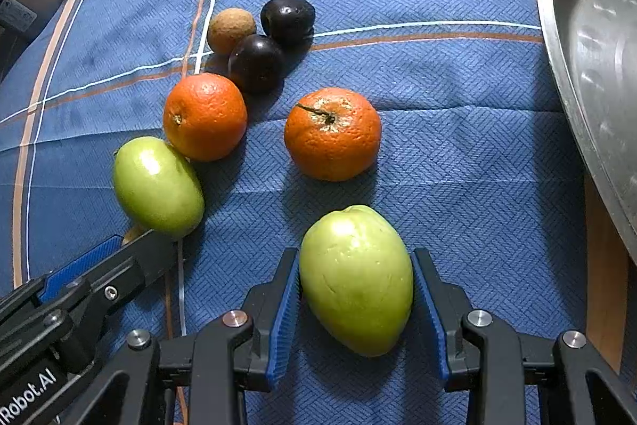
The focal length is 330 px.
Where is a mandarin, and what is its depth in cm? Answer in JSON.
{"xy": [332, 134], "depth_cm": 11.2}
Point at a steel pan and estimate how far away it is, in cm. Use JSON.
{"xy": [593, 31], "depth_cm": 12.9}
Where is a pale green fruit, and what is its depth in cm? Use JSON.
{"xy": [357, 278], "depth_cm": 9.5}
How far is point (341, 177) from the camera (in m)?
0.122
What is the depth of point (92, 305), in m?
0.074
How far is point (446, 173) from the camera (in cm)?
12.9
